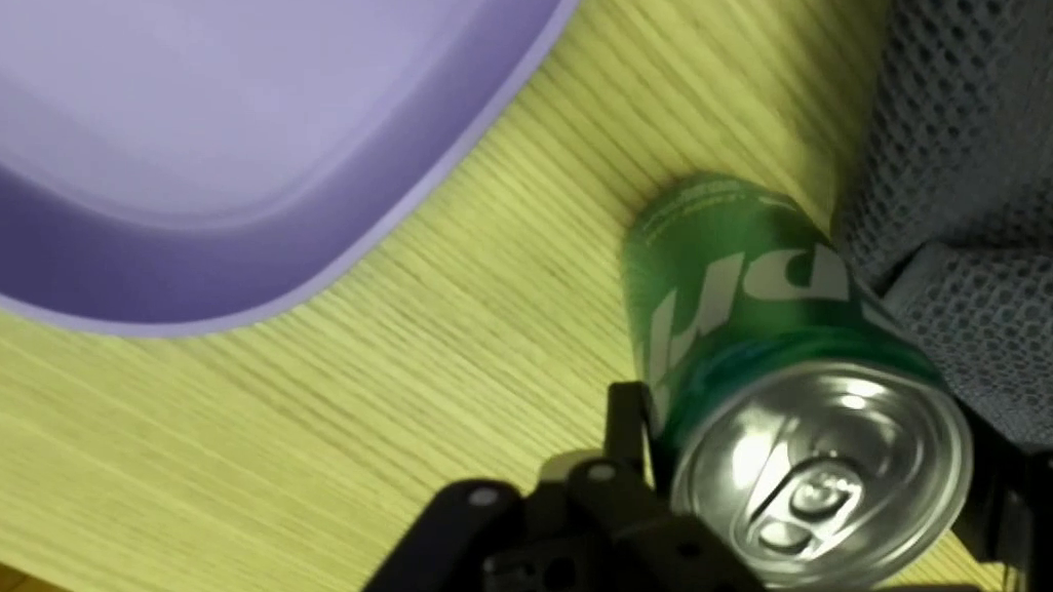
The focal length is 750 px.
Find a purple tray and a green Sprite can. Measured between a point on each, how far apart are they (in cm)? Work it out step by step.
Purple tray: at (228, 120), depth ≈ 18.6 cm
Green Sprite can: at (812, 433), depth ≈ 13.4 cm
Offset in the image plane ≈ 15.0 cm
Depth offset = 18.6 - 13.4 = 5.2 cm
Total distance = √(offset in the image plane² + depth offset²) = √(15.0² + 5.2²) = 15.9 cm
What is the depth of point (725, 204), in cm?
18.5
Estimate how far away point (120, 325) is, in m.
0.175
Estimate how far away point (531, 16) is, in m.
0.171
